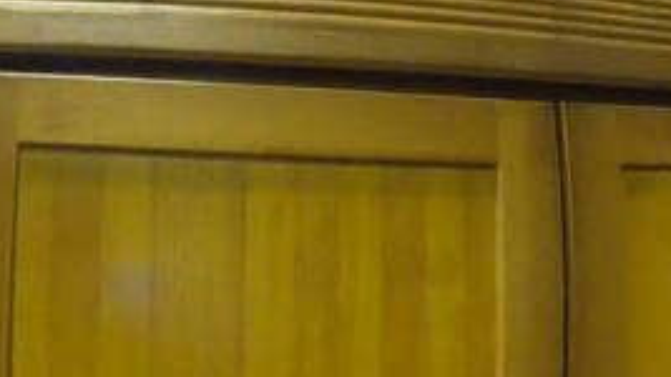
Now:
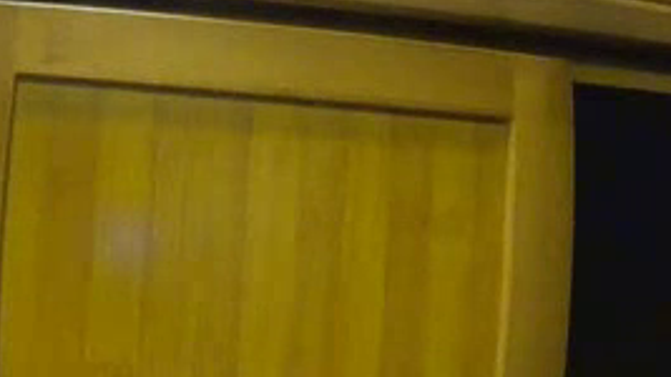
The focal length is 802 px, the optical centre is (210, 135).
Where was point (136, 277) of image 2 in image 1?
[143, 331]
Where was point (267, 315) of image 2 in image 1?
[270, 362]
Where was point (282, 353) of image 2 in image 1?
out of view
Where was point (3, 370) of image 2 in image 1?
out of view
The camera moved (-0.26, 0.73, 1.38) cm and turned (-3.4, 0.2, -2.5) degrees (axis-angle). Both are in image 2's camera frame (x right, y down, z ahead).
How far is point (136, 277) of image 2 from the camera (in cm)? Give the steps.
Same point in image 1: (143, 331)
Lens distortion: too large to triangulate
Estimated depth: about 28.3 cm
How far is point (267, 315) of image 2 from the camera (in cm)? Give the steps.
Same point in image 1: (270, 362)
Lens distortion: too large to triangulate
Estimated depth: about 28.9 cm
